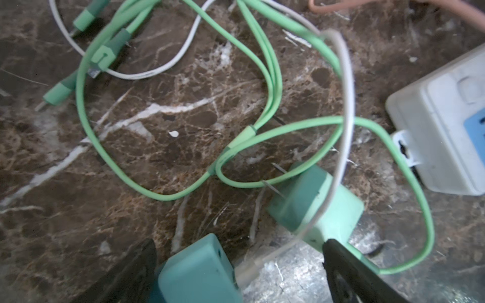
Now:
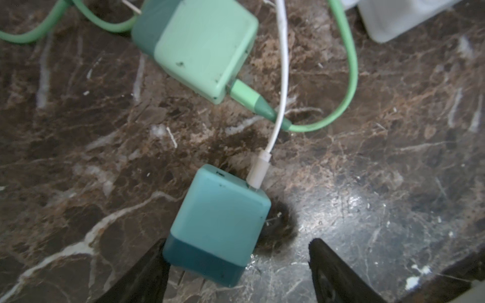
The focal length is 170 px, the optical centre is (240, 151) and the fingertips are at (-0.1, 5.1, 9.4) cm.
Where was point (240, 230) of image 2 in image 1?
out of view
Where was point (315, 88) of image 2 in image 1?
[388, 224]
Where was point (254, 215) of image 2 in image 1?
out of view
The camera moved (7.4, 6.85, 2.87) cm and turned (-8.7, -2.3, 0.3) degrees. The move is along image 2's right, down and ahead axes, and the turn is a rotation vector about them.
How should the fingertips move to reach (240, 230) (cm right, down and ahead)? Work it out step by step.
Same point in image 1: out of view, so can't triangulate
Estimated depth ≈ 7.9 cm
Right of the camera ≈ 0.0 cm
Down from the camera ≈ 3.4 cm
Offset = (right, down, depth) - fingertips = (0.0, 3.4, 7.9) - (-0.1, 5.1, 9.4) = (0.1, -1.7, -1.5) cm
If I closed now, would that point be between the fingertips? no
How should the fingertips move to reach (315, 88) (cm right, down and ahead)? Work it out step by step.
Same point in image 1: (388, 224)
Lens distortion: small, but non-square pixels can throw off triangulation
Estimated depth ≈ 10.4 cm
Right of the camera ≈ 4.6 cm
Down from the camera ≈ -3.6 cm
Offset = (right, down, depth) - fingertips = (4.6, -3.6, 10.4) - (-0.1, 5.1, 9.4) = (4.7, -8.7, 1.0) cm
If I closed now, would that point be between the fingertips? no
